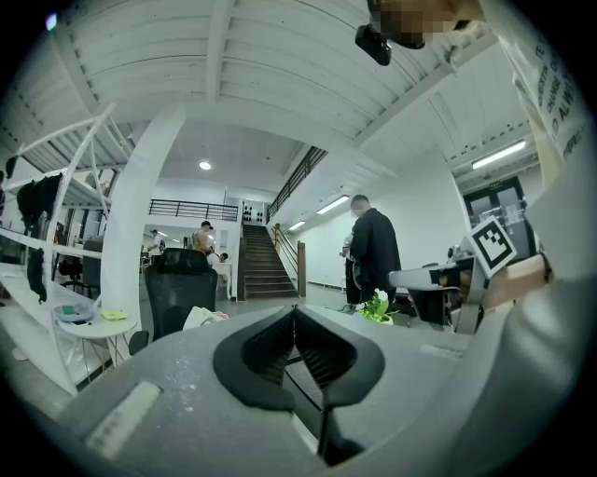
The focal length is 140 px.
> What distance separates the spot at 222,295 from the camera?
Roughly 9.2 feet
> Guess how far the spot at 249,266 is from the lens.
Roughly 12.0 feet
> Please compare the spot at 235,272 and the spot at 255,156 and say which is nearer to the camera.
The spot at 235,272
